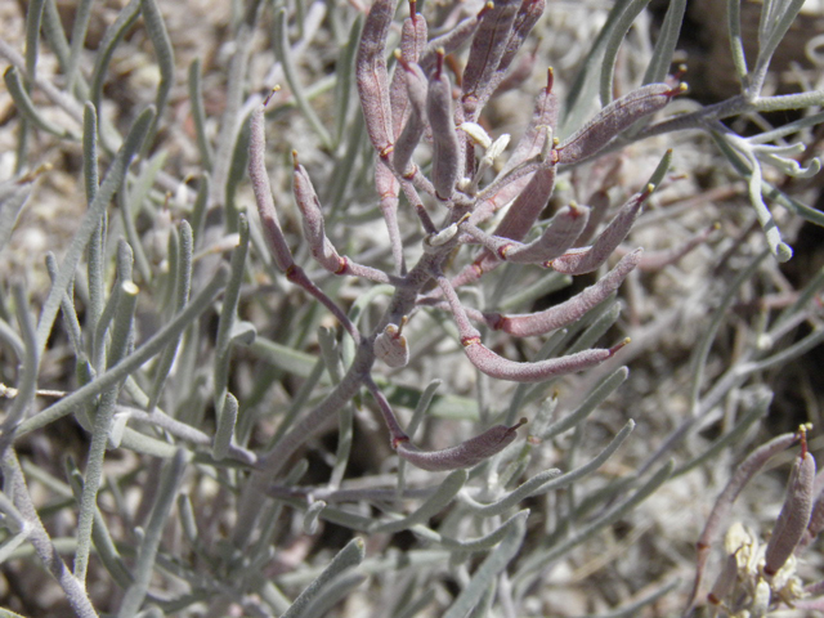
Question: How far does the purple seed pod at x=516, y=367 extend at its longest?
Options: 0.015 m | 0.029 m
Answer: 0.015 m

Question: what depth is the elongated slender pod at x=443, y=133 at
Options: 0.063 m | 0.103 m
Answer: 0.103 m

